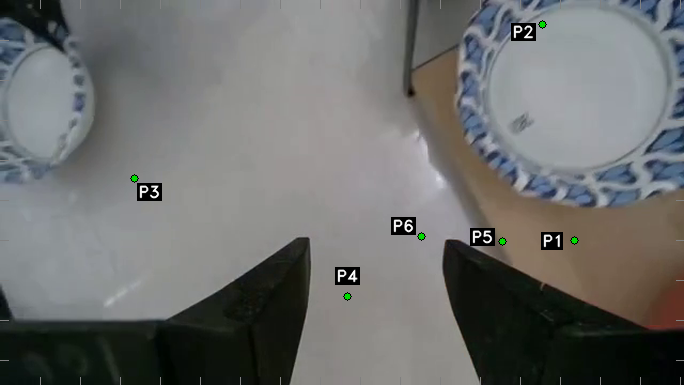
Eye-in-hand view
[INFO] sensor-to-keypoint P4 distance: 14.5 in
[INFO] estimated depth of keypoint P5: 12.4 in
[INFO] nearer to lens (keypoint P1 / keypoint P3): Keypoint P1
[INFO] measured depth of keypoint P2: 10.7 in
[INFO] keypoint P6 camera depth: 14.4 in
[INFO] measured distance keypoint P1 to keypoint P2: 7.4 in
